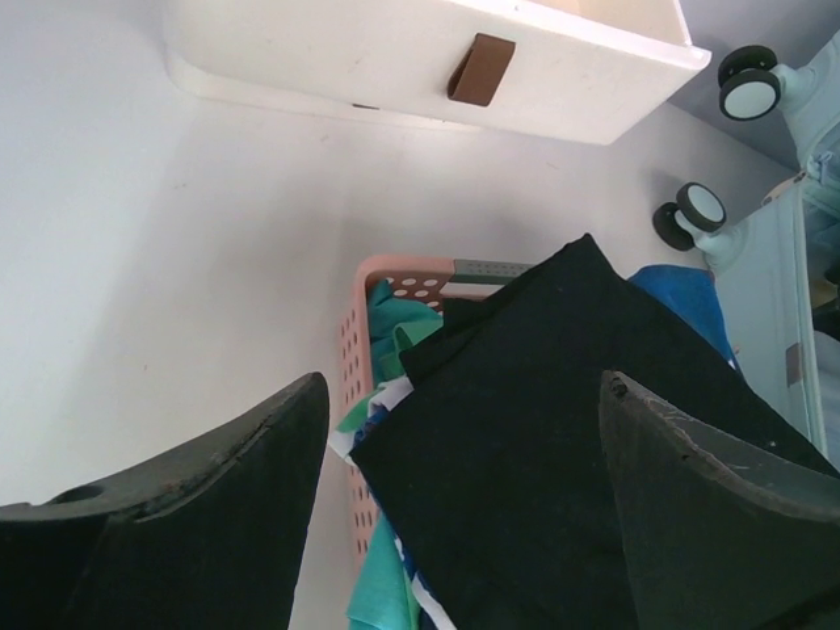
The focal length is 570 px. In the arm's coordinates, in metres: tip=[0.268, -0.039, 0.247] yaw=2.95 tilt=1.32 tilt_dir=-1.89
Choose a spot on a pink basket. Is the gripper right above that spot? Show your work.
Pink basket: at (353, 328)
Where the gripper would land: (359, 448)
Offset right in the image ≈ 0.012 m
Offset up in the image ≈ 0.085 m
Image right, in the arm's axes = (cos(yaw), sin(yaw)) = (cos(2.95), sin(2.95)) = (-0.982, 0.190)
Image up, in the arm's axes = (-sin(yaw), cos(yaw)) = (-0.190, -0.982)
Move = offset right · image right + offset up · image up = 0.012 · (-0.982, 0.190) + 0.085 · (-0.190, -0.982) = (-0.028, -0.081) m
Goal = tip + move = (0.268, -0.039) + (-0.028, -0.081) = (0.240, -0.120) m
Length of the move = √((-0.028)² + (-0.081)²) = 0.086 m
Lined up (within 0.02 m)? 0.086 ≥ 0.02, so no
